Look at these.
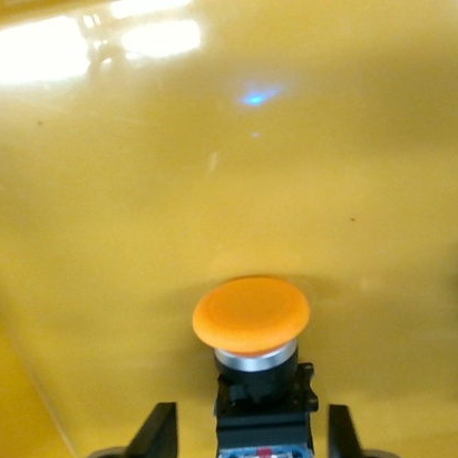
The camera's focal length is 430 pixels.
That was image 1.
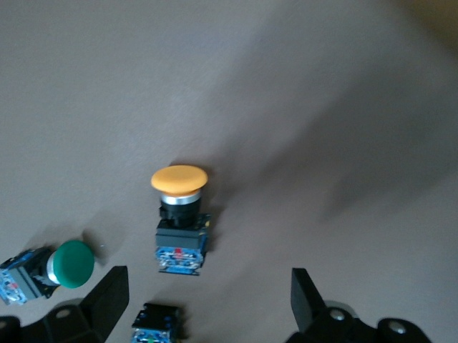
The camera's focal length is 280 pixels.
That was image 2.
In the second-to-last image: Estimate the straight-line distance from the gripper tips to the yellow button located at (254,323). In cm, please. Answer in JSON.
{"value_cm": 4.8}
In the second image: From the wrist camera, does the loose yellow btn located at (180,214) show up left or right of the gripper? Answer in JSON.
{"value": "left"}
